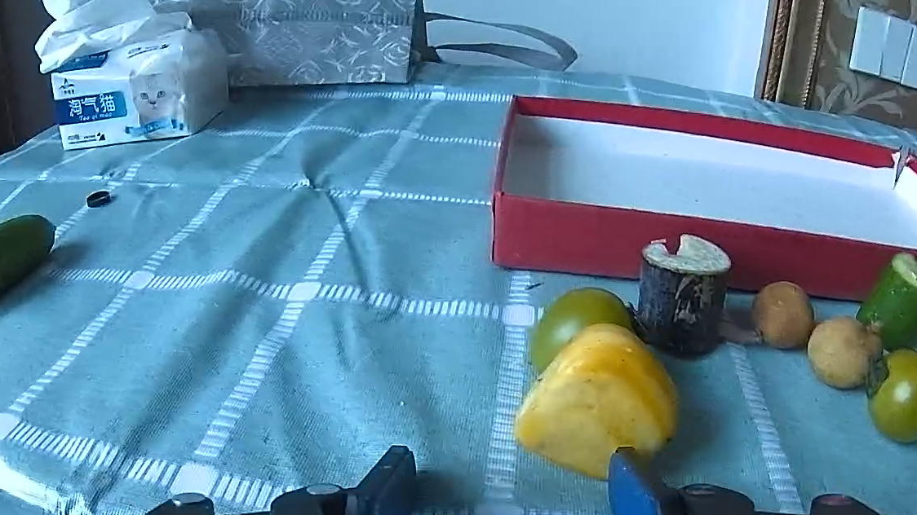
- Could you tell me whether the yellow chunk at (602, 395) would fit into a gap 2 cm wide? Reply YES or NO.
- NO.
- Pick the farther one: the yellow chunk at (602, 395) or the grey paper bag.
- The grey paper bag.
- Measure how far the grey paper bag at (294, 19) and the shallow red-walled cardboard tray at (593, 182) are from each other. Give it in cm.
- 33.7 cm.
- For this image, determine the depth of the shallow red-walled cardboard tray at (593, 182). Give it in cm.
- 36.1 cm.
